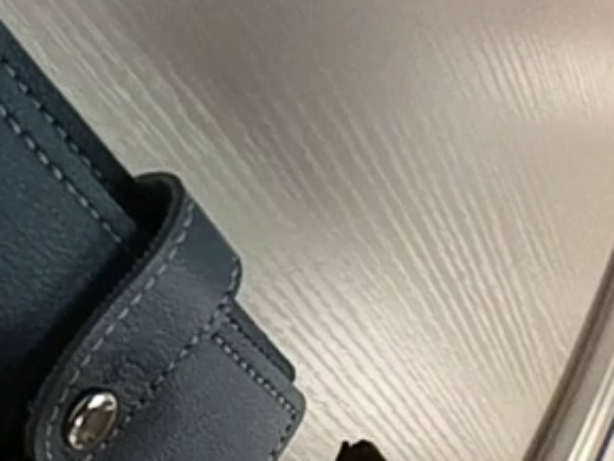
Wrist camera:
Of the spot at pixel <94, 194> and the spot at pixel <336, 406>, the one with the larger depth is the spot at pixel <336, 406>.
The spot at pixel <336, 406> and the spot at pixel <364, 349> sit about sixteen millimetres from each other.
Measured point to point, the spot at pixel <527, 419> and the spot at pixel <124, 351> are two hundred fifty millimetres apart.
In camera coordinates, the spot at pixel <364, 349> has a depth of one hundred eighty-three millimetres.
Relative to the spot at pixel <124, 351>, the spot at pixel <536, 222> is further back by one hundred sixty-one millimetres.
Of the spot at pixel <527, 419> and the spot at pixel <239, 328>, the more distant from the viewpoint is the spot at pixel <527, 419>.
